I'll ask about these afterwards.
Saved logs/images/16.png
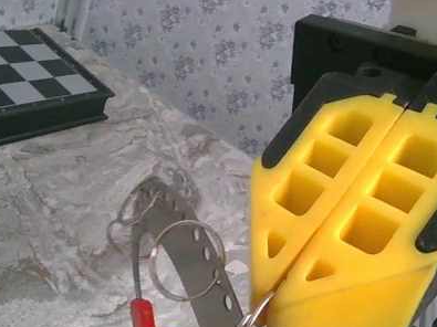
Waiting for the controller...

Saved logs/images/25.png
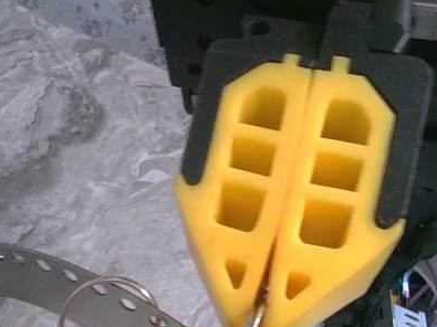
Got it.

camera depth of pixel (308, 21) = 4.6 in
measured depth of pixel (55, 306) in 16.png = 14.9 in
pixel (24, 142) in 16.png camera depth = 20.7 in
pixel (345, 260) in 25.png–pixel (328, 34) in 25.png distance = 2.1 in
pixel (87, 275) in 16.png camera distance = 16.4 in
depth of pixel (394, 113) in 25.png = 3.8 in
